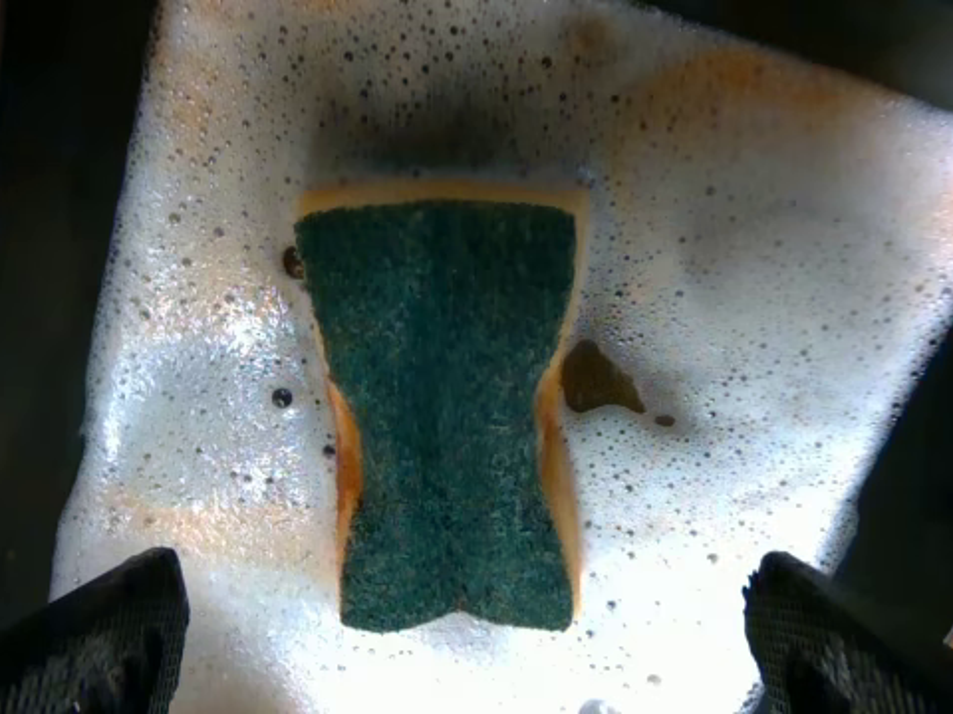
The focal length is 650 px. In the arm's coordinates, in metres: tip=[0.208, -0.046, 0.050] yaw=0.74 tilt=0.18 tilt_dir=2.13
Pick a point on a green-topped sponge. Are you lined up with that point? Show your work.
Green-topped sponge: pixel (445, 415)
Where the gripper would land: (456, 483)
Offset right in the image ≈ -0.003 m
Offset up in the image ≈ 0.015 m
Image right, in the arm's axes = (cos(yaw), sin(yaw)) = (cos(0.74), sin(0.74)) = (0.738, 0.674)
Image up, in the arm's axes = (-sin(yaw), cos(yaw)) = (-0.674, 0.738)
Move = offset right × image right + offset up × image up = -0.003 × (0.738, 0.674) + 0.015 × (-0.674, 0.738) = (-0.012, 0.009) m
Target = tip + move = (0.208, -0.046) + (-0.012, 0.009) = (0.196, -0.037) m
Distance to move = √((-0.012)² + 0.009²) = 0.015 m
Lined up (within 0.02 m)? 0.015 < 0.02, so yes
